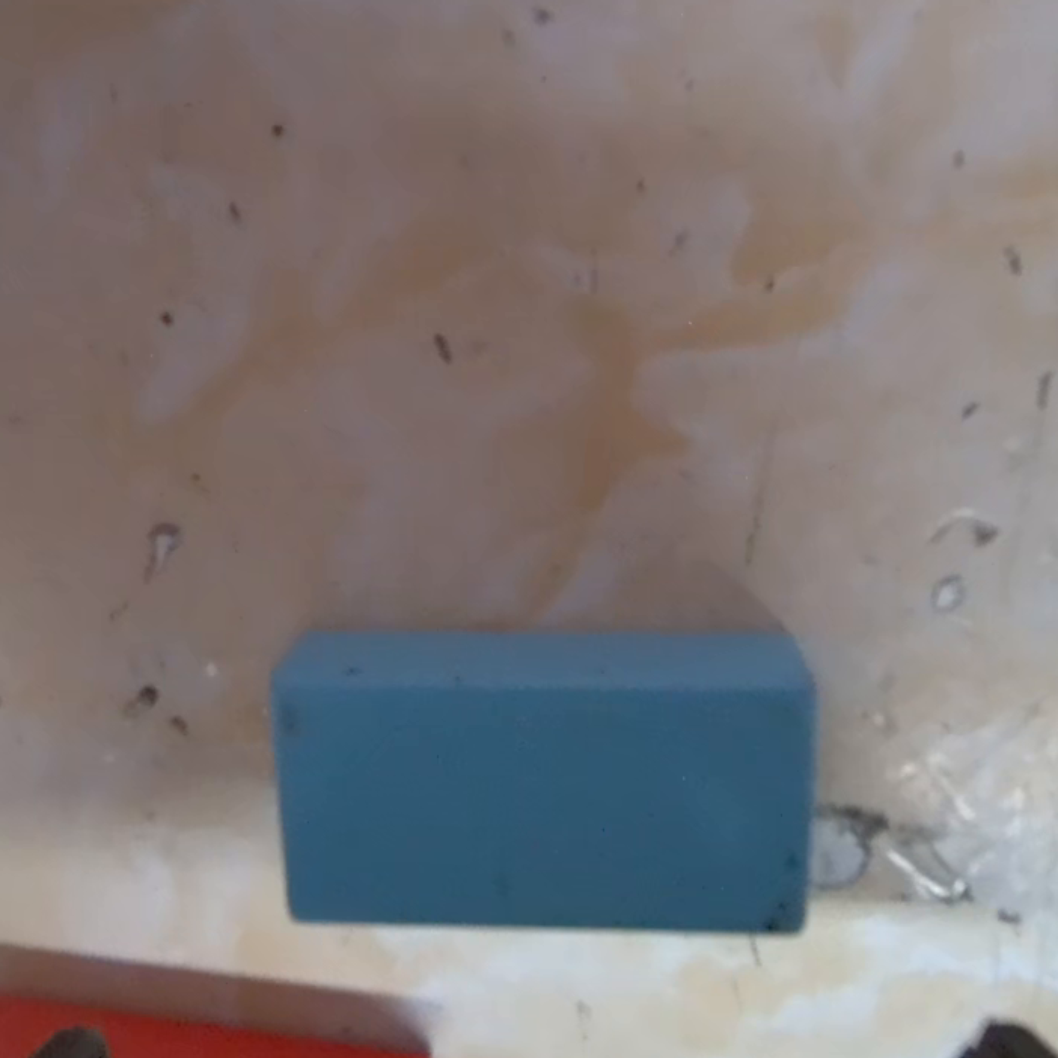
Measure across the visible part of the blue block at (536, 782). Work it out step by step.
Actual size ≈ 5.7 cm
Edge pixels: (278, 782), (813, 782)
Size in pixels = 813 − 278 = 535 px
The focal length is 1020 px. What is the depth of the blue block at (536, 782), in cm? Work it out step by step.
Depth = focal length × actual size ÷ size in pixels = 1020 × 5.7 ÷ 535 = 10.9 cm
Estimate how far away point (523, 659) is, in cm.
11.2
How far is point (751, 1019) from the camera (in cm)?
12.9
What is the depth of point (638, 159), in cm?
10.7
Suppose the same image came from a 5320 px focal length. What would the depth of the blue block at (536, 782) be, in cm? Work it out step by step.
Depth = focal length × actual size ÷ size in pixels = 5320 × 5.7 ÷ 535 = 56.7 cm
